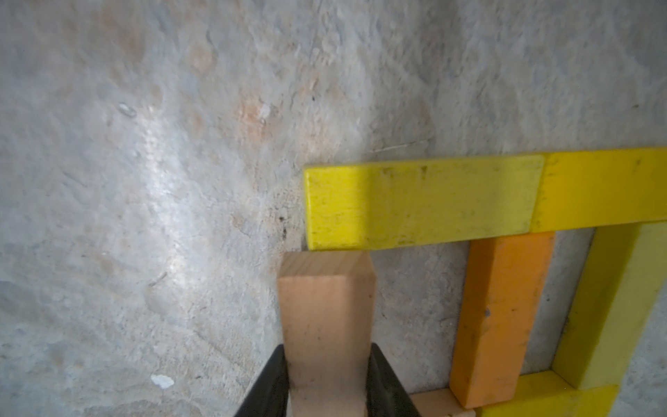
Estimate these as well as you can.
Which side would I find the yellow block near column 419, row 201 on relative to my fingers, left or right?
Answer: Right for the yellow block near column 419, row 201.
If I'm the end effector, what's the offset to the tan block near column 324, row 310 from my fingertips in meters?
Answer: The move is 0.000 m to the right, 0.028 m up and 0.006 m back.
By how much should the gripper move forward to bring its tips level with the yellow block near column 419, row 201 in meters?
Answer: 0.017 m in the pointing direction.
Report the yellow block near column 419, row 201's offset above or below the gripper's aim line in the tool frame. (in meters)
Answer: That's 0.055 m up, gripper frame.
